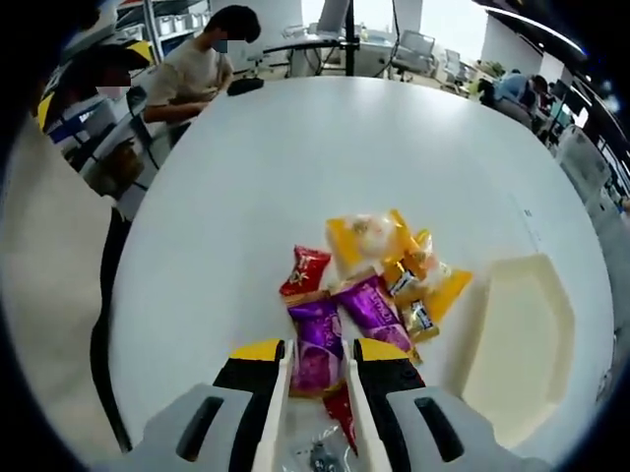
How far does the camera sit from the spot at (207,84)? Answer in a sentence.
The spot at (207,84) lies at roughly 28.3 inches from the camera.
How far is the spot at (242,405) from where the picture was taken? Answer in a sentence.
The spot at (242,405) lies at roughly 1.8 inches from the camera.
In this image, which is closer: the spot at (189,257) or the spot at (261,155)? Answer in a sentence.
Weighing the spot at (189,257) against the spot at (261,155) for camera distance, the nearer is the spot at (189,257).
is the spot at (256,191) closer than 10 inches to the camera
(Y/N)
Y
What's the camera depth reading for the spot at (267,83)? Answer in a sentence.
The spot at (267,83) is at a depth of 16.7 inches.
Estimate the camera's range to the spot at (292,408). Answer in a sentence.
From the viewpoint of this photo, the spot at (292,408) is 4.5 inches away.
